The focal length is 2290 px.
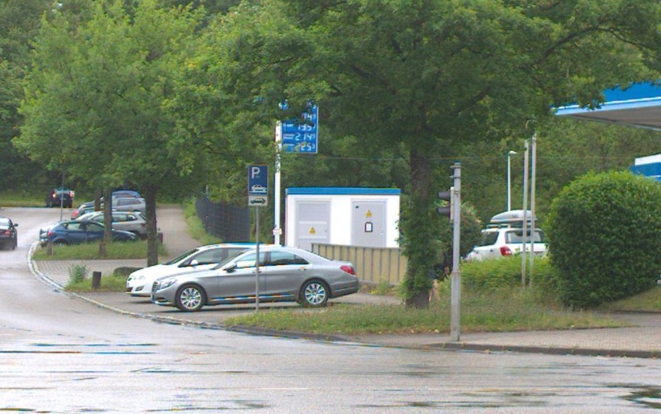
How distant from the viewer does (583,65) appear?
4598cm

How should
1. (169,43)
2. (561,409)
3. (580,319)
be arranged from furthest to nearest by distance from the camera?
(169,43) → (580,319) → (561,409)

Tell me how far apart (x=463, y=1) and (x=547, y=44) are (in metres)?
3.99

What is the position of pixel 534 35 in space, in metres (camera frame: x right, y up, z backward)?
(3.69, 3.07, -41.63)

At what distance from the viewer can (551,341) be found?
125 ft

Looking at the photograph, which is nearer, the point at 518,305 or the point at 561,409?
the point at 561,409

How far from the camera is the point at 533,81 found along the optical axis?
4338 cm

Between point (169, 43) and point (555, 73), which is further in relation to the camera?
point (169, 43)

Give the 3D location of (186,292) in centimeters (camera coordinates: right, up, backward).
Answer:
(-349, -205, -5515)

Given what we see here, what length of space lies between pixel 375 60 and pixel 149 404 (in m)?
21.4

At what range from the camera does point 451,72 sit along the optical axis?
4176 cm

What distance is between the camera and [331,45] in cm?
4231

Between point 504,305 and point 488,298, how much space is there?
2453 mm

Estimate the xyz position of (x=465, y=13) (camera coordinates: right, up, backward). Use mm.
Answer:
(2395, 3402, -40802)

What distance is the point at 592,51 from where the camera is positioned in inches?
1732

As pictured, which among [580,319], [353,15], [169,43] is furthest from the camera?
[169,43]

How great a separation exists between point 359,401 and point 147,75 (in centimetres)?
4391

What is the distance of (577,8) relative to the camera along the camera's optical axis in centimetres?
4374

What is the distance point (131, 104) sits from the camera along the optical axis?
67209 mm

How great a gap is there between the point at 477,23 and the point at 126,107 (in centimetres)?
2848

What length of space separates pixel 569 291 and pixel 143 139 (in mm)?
20639

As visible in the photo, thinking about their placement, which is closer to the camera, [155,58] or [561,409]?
[561,409]

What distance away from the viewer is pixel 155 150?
222 feet
